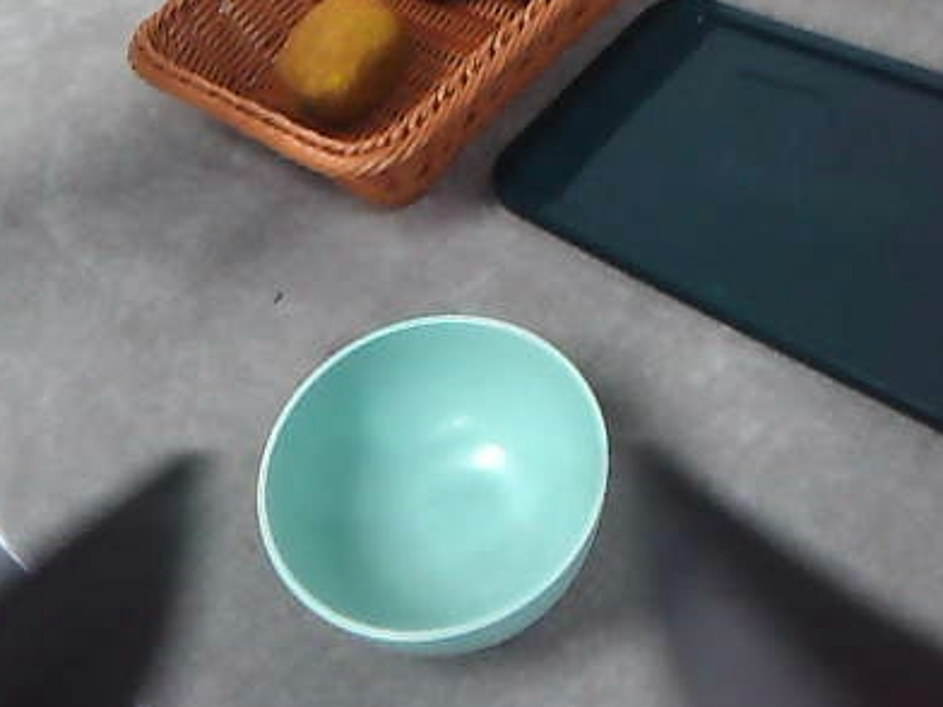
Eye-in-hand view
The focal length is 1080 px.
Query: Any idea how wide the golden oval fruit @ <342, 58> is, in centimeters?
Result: 6.5 cm
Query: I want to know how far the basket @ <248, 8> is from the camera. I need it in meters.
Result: 0.597 m
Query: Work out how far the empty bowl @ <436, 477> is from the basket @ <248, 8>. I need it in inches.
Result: 11.8 in
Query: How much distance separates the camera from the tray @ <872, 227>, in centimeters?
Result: 44.5 cm
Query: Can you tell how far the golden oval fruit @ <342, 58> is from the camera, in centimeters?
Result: 51.4 cm
